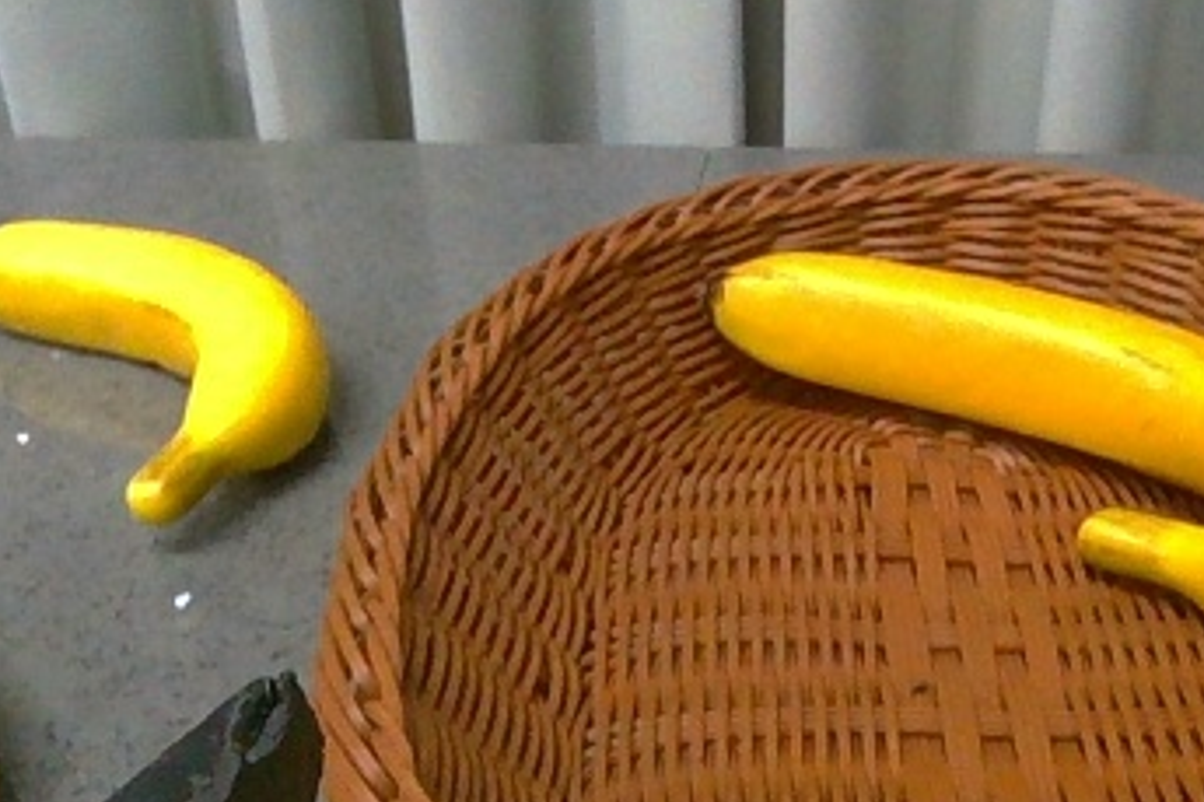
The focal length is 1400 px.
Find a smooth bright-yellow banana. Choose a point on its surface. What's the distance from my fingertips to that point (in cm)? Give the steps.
Where the fingertips would meet: pixel (832, 701), depth ≈ 10.0 cm
Smooth bright-yellow banana: pixel (1121, 386), depth ≈ 36.4 cm
Ahead = object depth - fingertip depth = 36.4 - 10.0 = 26.4 cm
Right of the fingertips ≈ 9.6 cm
Down from the fingertips ≈ -2.3 cm
Straight-line distance = sqrt(ahead^2 + right^2 + down^2) = sqrt(26.4^2 + 9.6^2 + (-2.3)^2) = 28.2 cm
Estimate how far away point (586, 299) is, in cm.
38.3
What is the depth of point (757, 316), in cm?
40.1
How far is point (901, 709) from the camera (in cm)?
31.0
